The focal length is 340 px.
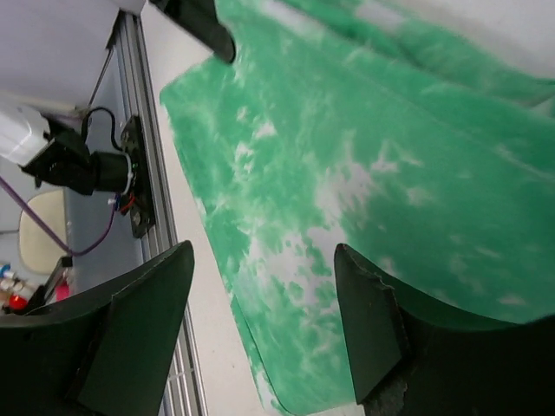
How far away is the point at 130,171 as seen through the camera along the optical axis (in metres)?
0.52

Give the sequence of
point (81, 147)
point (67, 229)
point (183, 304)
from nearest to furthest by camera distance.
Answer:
point (183, 304) < point (81, 147) < point (67, 229)

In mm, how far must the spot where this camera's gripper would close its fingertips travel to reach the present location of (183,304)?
40

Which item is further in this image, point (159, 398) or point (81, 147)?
point (81, 147)

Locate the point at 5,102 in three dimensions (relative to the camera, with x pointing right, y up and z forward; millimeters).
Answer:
(-322, 131, 397)

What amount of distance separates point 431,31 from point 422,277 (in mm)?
142

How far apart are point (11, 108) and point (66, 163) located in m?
0.08

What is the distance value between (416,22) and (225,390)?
1.184ft

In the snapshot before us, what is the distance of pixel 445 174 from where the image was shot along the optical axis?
174 millimetres

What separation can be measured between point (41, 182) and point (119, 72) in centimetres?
30.0

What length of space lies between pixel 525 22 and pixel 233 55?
0.758 ft

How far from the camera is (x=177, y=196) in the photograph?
0.44 metres

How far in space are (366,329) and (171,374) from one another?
421mm

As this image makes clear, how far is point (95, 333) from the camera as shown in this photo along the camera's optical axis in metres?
0.07

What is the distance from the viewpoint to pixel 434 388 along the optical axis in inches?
2.52

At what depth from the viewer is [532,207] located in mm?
148

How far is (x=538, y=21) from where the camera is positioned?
0.16 meters

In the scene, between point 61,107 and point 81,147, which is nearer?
point 81,147

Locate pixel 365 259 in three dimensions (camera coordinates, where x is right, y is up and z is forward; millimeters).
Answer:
(32, -17, 124)

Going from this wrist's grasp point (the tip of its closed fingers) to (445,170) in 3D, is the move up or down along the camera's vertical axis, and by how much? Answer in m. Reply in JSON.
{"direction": "up", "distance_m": 0.039}

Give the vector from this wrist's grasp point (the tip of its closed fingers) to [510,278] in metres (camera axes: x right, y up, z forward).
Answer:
(0.114, -0.014, 0.006)

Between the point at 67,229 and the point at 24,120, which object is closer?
the point at 24,120

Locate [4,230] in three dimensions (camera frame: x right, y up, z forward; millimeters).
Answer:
(-1655, -102, 2035)

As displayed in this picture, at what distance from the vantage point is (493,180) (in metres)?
0.16

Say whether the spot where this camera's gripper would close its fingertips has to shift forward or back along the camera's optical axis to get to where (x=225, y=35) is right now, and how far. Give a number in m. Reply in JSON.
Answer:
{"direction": "forward", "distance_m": 0.167}

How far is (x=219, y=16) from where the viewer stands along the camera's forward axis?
31.8 centimetres

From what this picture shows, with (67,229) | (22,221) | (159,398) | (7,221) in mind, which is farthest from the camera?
(7,221)
